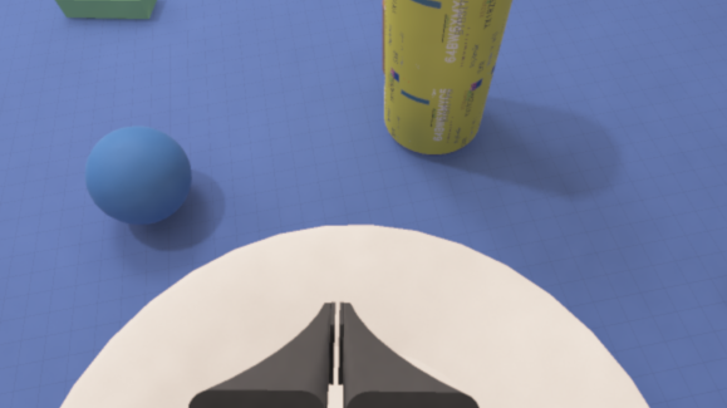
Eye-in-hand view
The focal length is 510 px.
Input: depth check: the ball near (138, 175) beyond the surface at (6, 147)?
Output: no
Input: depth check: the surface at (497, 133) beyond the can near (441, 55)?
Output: yes
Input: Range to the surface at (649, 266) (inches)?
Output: 9.4 inches
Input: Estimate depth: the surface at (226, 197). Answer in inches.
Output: 10.5 inches
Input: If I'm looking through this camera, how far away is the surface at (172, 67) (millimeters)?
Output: 315 millimeters
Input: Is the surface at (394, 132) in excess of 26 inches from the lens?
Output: no
